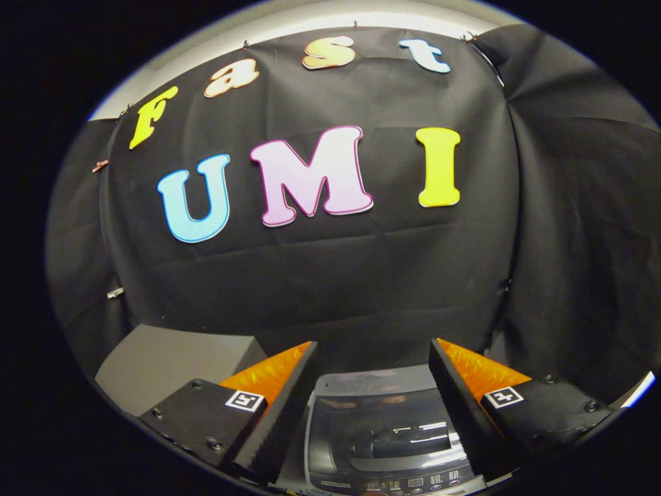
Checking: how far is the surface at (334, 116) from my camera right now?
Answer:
25 inches
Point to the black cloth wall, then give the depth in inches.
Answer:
(355, 275), 31 inches
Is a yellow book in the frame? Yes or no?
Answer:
no
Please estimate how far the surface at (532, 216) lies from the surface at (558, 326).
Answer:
21 inches
